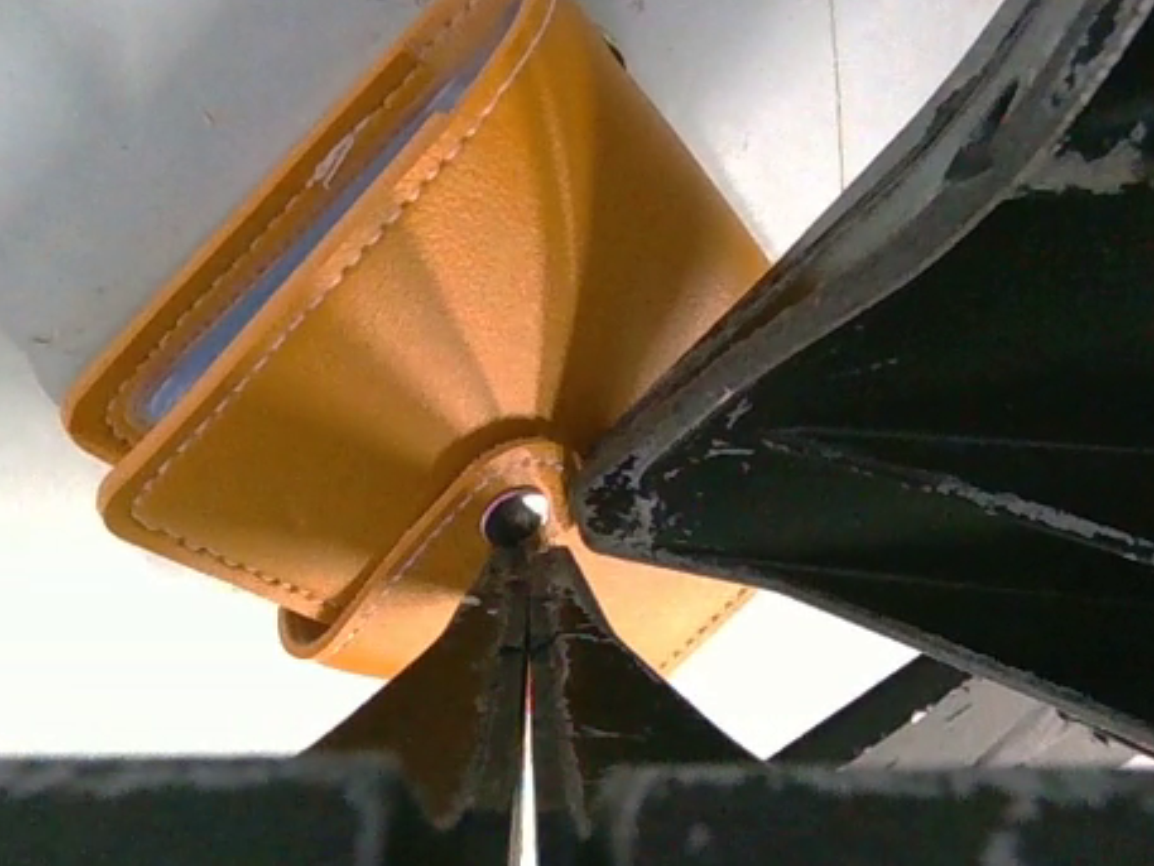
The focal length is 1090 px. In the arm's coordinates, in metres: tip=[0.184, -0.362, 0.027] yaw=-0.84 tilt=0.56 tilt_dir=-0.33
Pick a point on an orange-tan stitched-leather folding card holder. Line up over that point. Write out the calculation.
Orange-tan stitched-leather folding card holder: pixel (486, 253)
Spot straight below the gripper: (471, 498)
Offset right in the image ~ -0.004 m
Offset up in the image ~ 0.048 m
Image right, in the arm's axes = (cos(yaw), sin(yaw)) = (cos(-0.84), sin(-0.84)) = (0.667, -0.745)
Image up, in the arm's axes = (-sin(yaw), cos(yaw)) = (0.745, 0.667)
Move = offset right * image right + offset up * image up = -0.004 * (0.667, -0.745) + 0.048 * (0.745, 0.667) = (0.033, 0.035) m
New position = tip + move = (0.184, -0.362) + (0.033, 0.035) = (0.217, -0.327) m
Length of the move = sqrt(0.033**2 + 0.035**2) = 0.048 m
Lined up before moving (within 0.02 m)? 0.048 >= 0.02, so no
